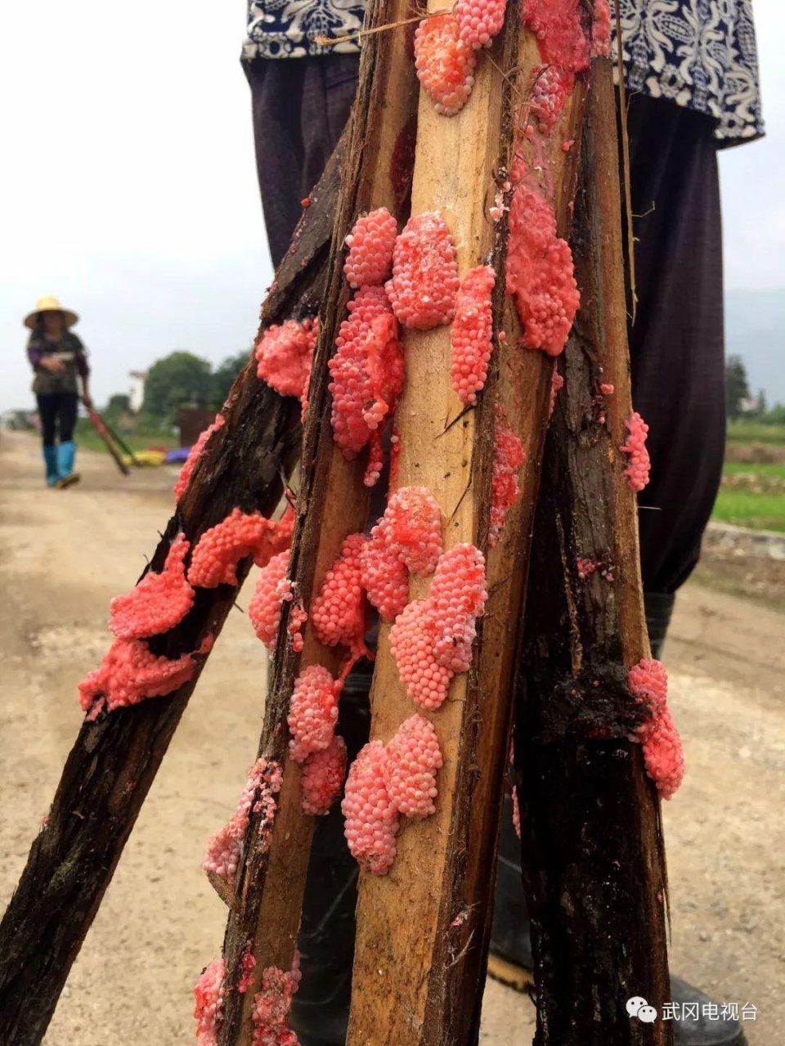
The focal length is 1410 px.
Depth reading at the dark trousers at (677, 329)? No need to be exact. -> 5 ft
